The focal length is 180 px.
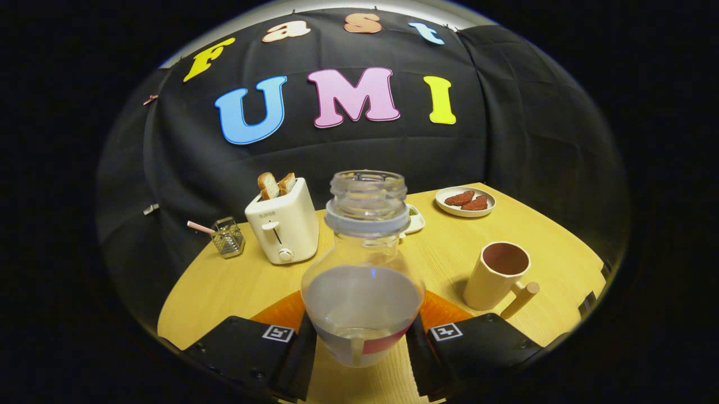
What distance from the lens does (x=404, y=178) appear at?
779 millimetres

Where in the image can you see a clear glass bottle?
(364, 269)

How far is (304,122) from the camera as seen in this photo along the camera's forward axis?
59.1 centimetres

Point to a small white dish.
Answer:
(414, 219)

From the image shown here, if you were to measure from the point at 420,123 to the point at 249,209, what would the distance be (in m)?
0.747

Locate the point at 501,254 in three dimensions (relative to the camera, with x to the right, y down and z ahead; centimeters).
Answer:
(21.9, 8.2, 22.3)

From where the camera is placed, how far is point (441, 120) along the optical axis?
0.709 metres

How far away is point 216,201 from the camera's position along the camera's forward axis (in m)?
0.601

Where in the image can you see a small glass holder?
(227, 238)

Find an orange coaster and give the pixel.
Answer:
[444, 311]

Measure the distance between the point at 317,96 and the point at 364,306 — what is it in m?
0.753

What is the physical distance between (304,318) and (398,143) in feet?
2.493

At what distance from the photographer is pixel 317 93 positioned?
55.4 centimetres

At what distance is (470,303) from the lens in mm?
214

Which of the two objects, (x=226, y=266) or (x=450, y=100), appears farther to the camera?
(x=450, y=100)

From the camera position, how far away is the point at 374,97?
60.9 cm

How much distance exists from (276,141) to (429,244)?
64.8 cm

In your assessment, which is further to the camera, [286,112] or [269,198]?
[286,112]

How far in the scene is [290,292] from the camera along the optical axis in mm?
292

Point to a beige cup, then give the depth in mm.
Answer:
[497,275], 172 mm

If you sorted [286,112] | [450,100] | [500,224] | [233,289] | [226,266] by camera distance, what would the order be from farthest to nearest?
1. [450,100]
2. [286,112]
3. [500,224]
4. [226,266]
5. [233,289]

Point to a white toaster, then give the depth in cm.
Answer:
[283, 224], 32.7 cm

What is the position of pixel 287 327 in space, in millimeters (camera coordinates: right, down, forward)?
(-39, 69, 68)
